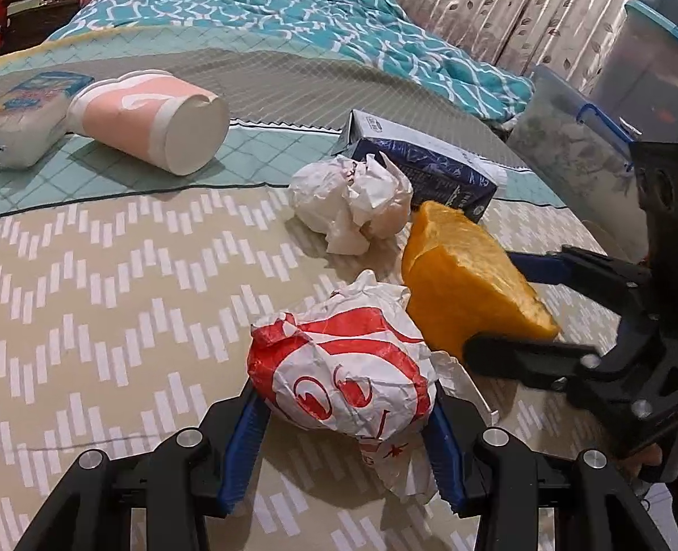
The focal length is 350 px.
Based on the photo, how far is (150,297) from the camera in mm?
140

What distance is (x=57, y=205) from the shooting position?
0.146 m

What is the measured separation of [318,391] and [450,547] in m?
0.112

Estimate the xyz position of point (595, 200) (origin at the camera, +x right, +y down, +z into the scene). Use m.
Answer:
(0.512, -0.154, 0.546)

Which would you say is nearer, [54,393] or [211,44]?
[54,393]

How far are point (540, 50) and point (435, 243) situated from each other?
5.035 feet

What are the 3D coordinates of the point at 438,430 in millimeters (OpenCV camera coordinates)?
(25, 40, 81)

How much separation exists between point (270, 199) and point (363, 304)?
13.3 cm

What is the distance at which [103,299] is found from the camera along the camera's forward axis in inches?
5.09

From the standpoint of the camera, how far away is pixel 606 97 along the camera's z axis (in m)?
0.511

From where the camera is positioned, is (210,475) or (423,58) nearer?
(210,475)

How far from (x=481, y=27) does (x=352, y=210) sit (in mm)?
1667

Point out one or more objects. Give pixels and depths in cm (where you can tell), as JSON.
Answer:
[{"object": "crumpled red-and-white wrapper", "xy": [342, 367], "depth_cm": 8.0}, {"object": "white packet", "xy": [15, 126]}, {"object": "crumpled white paper", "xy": [353, 203], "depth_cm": 16.9}, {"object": "patterned bedspread", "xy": [69, 305], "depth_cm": 12.0}, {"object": "teal blanket", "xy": [268, 15]}, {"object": "dark blue carton", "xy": [427, 168], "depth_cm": 20.9}]

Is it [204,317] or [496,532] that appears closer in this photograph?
[496,532]

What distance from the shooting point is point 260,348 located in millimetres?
88

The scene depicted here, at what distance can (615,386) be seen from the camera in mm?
83

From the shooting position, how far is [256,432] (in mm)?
89

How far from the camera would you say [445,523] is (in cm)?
12.0
